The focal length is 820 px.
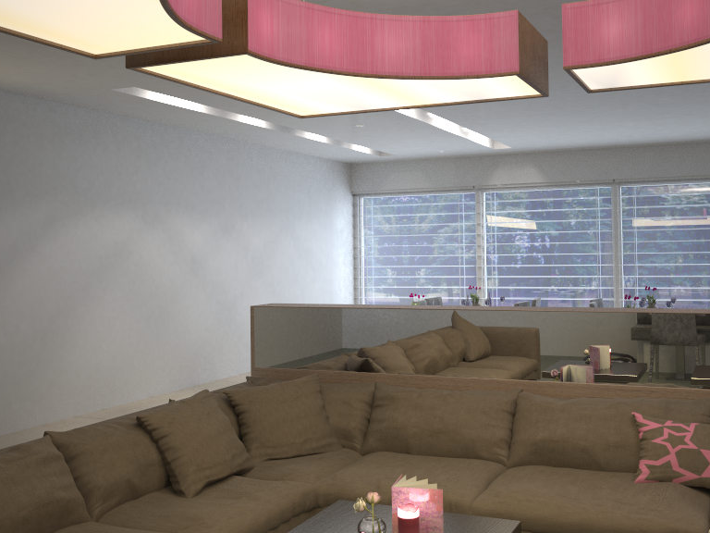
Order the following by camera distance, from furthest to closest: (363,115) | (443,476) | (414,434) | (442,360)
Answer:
(363,115)
(442,360)
(414,434)
(443,476)

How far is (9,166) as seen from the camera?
20.1ft

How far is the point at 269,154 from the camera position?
9.38m

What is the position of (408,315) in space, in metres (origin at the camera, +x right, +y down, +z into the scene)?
(0.26, 0.24, 3.99)

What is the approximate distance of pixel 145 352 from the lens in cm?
749

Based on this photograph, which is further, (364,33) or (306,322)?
(306,322)

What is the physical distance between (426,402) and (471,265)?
721 cm

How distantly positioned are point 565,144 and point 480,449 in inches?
261

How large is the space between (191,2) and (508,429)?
2.20 metres

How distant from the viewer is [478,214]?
10590 millimetres

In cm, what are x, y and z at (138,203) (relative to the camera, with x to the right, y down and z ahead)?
(-193, -57, 739)

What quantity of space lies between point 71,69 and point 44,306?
6.53 feet

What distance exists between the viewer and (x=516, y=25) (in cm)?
278

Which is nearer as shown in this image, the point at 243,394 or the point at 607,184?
the point at 243,394

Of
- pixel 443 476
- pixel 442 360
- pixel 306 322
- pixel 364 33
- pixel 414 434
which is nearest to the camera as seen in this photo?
pixel 364 33

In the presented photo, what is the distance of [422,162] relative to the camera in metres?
10.8

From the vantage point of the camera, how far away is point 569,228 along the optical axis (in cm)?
1015

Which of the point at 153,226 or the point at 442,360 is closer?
the point at 442,360

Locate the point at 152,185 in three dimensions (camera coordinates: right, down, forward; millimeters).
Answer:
(-1855, -744, 7552)

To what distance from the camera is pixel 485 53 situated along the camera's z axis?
283 cm

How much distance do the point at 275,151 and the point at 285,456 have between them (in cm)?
632

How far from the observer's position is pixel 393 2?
3.93m

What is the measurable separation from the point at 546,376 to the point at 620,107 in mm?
4010
